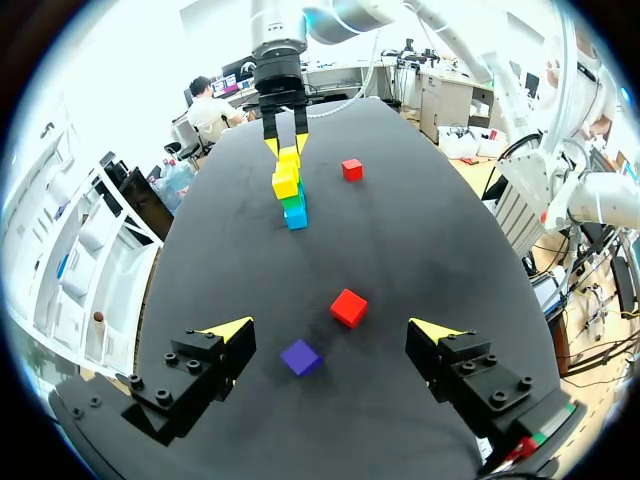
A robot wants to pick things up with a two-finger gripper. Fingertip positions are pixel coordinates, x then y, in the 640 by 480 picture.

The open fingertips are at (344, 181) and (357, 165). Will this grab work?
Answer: Yes

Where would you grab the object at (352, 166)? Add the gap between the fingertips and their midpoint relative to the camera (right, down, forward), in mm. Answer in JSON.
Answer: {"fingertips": [[340, 177], [364, 169]], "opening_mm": 54, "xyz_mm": [45, -141, 398]}

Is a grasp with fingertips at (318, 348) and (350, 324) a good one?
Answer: No

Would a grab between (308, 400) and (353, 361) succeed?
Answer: No

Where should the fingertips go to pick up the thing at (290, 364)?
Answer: [[290, 343], [321, 374]]

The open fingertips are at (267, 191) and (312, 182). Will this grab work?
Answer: Yes

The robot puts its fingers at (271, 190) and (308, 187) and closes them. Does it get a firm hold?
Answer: Yes

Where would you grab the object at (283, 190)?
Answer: [[270, 186], [311, 176]]

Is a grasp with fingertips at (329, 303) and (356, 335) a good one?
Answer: Yes

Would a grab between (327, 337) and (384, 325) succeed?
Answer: No

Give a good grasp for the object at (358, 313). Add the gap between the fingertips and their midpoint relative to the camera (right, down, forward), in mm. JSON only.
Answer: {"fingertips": [[332, 299], [368, 324]], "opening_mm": 54, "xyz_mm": [24, 80, 242]}

